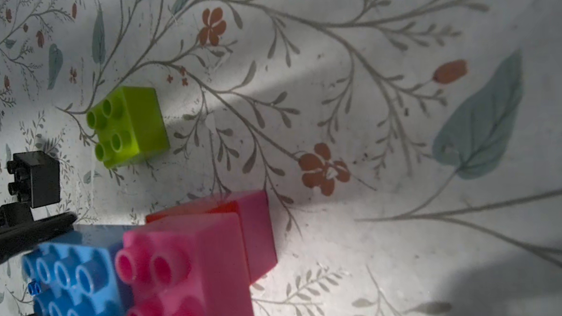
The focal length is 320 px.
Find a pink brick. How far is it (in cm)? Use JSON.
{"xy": [181, 259], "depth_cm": 8.7}
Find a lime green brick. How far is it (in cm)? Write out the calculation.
Position in the image: (124, 119)
Edge pixels: (116, 88), (135, 160)
Size in the image = sqrt((135 - 116)^2 + (160 - 88)^2) = 74 px
Actual size ≈ 3.4 cm
Distance from the camera = focal length * actual size / size in the image = 320 * 3.4 / 74 = 14.7 cm
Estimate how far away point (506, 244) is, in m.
0.091
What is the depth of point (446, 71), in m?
0.093
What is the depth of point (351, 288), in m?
0.120
